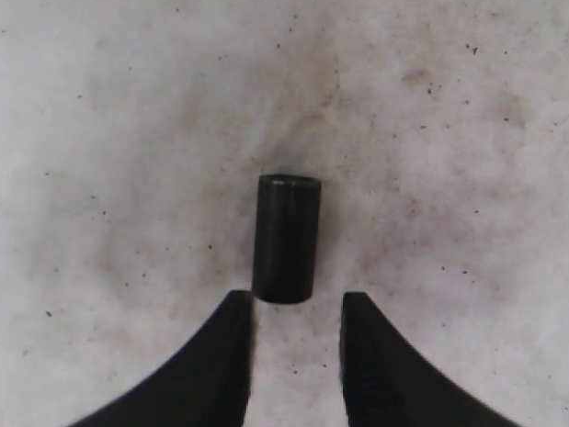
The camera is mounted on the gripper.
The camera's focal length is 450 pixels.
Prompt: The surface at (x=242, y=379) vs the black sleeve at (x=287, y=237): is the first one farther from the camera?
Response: No

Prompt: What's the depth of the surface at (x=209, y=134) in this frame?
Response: 12.9 centimeters

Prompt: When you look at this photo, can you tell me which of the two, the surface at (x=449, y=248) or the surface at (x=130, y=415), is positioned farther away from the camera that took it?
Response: The surface at (x=449, y=248)

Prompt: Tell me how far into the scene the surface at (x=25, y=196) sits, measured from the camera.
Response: 12.8 centimeters

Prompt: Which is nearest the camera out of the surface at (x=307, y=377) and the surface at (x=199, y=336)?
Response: The surface at (x=199, y=336)

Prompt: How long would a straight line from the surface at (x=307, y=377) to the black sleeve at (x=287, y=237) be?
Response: 5.2 centimeters

